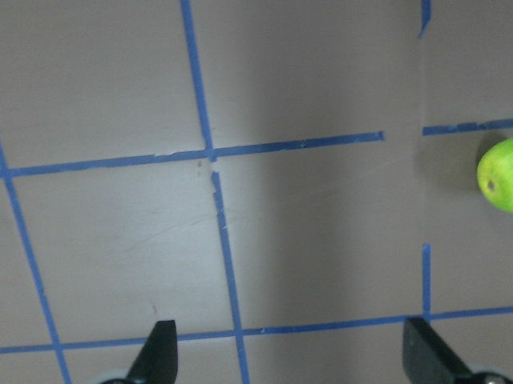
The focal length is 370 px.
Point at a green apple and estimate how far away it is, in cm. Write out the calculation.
Position in the image: (495, 164)
Edges: (494, 146), (494, 205)
Span in pixels = 205 - 146 = 59 px
Physical span ≈ 6.1 cm
Depth = focal length * physical span / span in pixels = 370 * 6.1 / 59 = 38.3 cm
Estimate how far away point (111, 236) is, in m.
0.445
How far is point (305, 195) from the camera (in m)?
0.431
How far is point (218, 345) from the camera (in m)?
0.483
